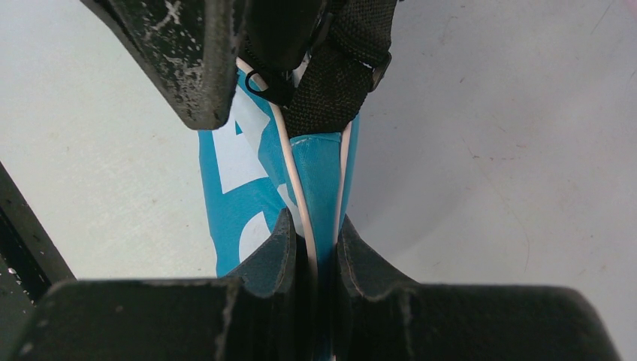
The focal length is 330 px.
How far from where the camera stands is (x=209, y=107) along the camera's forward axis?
7.6cm

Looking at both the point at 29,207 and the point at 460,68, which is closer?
the point at 29,207

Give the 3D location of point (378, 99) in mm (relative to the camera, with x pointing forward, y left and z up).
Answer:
(343, -61, 86)

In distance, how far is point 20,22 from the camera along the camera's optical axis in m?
0.29

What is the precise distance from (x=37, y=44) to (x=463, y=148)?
425mm

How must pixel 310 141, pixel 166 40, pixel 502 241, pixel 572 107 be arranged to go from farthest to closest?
1. pixel 572 107
2. pixel 502 241
3. pixel 310 141
4. pixel 166 40

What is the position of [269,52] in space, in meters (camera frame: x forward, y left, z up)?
(0.100, 0.016, 0.040)

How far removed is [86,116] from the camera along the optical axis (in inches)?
11.40

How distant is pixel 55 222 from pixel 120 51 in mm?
164

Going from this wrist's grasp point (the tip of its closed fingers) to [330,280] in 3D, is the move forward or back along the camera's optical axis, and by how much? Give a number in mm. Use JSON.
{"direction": "back", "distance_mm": 49}

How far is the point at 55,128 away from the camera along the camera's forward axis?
284 mm

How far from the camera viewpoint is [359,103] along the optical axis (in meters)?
0.10

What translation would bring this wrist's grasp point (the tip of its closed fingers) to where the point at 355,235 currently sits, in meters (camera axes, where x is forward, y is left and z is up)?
(-0.036, -0.014, -0.002)

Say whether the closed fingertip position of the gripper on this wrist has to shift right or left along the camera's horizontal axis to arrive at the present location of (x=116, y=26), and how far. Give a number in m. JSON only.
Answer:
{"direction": "left", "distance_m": 0.042}

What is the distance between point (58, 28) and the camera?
11.46 inches

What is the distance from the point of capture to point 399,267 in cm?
33.2

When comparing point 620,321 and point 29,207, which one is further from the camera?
point 620,321

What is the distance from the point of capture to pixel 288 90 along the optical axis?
0.333 feet

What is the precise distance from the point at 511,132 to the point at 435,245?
0.527 ft

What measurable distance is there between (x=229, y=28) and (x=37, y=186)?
12.56 inches

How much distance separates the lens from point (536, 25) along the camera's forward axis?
390mm

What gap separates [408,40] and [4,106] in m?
0.39

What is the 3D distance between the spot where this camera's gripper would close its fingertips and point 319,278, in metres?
0.05

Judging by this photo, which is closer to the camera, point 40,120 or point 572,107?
point 40,120

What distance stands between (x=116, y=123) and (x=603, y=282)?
553 mm

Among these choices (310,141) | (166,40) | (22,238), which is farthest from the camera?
(22,238)

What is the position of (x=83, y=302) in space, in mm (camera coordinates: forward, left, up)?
(32, 24, -12)
